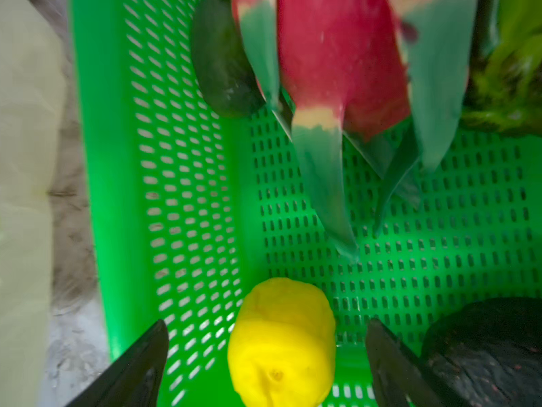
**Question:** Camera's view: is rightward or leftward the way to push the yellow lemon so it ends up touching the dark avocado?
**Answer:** rightward

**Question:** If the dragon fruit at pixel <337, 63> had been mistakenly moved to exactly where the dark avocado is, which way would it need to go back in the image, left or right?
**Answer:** left

